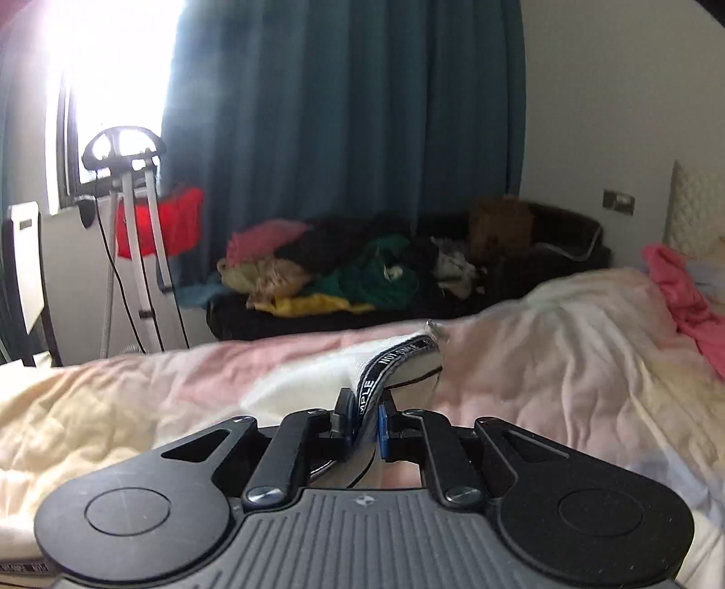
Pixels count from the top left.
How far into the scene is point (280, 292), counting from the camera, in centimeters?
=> It's roughly 104.0 centimeters from the lens.
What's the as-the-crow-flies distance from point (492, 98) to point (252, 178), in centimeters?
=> That's roughly 130.9 centimeters.
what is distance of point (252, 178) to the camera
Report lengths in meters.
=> It's 1.352 meters away.
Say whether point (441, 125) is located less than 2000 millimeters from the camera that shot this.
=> yep
